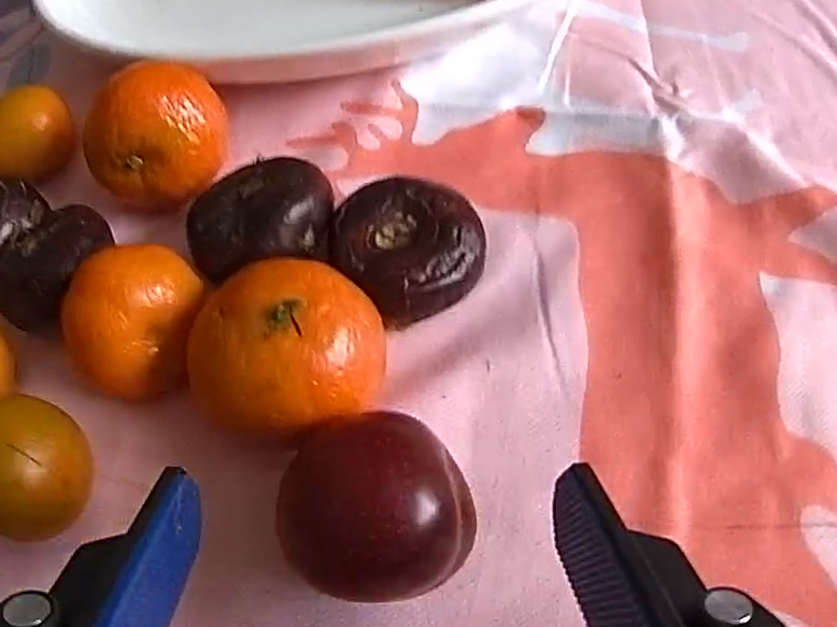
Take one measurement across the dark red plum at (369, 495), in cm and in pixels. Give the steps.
Real size ≈ 3.7 cm
Opposite edges: (352, 415), (393, 601)
Apparent size = √((393 - 352)² + (601 - 415)²) = 190 px
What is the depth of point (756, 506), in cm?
13.5
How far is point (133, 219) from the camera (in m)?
0.199
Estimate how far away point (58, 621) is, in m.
0.071
